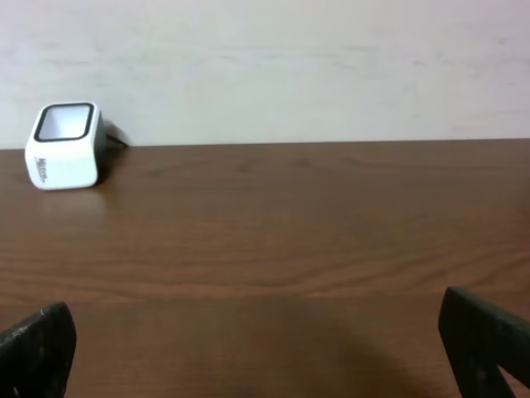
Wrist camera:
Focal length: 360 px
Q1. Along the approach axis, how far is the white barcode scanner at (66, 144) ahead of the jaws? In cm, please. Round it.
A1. roughly 38 centimeters

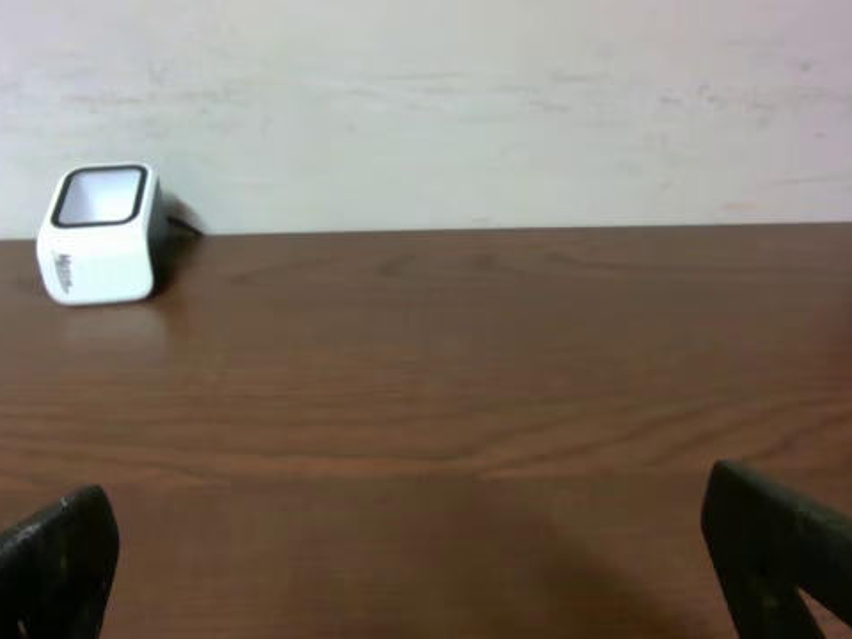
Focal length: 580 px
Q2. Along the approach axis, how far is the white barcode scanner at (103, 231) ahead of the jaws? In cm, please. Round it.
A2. roughly 38 centimeters

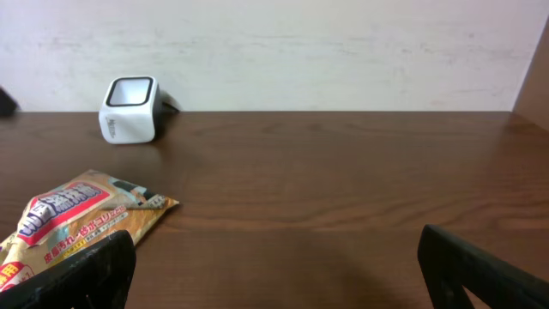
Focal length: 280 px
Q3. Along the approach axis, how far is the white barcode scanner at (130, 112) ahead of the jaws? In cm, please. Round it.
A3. roughly 37 centimeters

